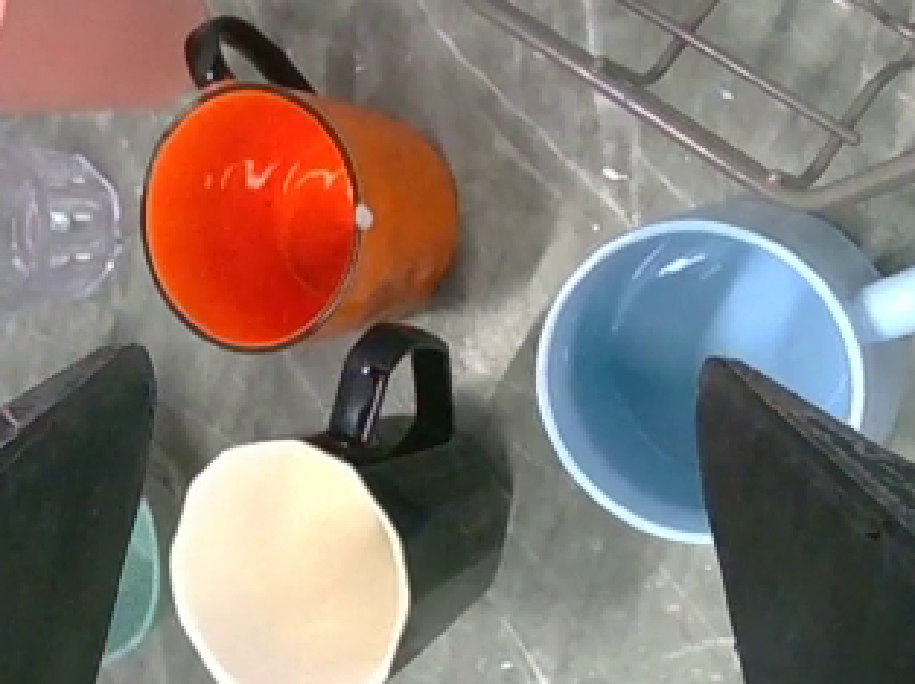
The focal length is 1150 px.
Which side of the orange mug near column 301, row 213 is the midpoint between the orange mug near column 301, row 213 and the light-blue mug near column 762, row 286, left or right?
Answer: right
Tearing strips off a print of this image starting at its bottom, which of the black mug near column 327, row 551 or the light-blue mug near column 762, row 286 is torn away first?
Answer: the black mug
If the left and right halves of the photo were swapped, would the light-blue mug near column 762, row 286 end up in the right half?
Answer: no
